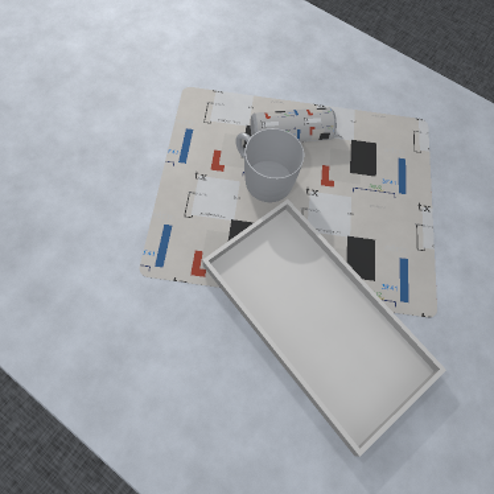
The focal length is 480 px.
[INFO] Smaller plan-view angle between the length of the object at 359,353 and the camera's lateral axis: 51°
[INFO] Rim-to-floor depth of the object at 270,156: 0.08m
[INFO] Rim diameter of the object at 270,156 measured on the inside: 0.08m
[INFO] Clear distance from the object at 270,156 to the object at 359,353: 0.01m
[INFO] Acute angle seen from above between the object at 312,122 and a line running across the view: 8°
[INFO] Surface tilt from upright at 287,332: 90°
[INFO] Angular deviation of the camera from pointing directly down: 22°
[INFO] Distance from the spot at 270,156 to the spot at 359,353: 0.33m
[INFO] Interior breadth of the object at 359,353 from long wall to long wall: 0.15m
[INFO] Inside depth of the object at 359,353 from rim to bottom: 0.02m
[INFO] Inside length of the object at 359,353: 0.31m
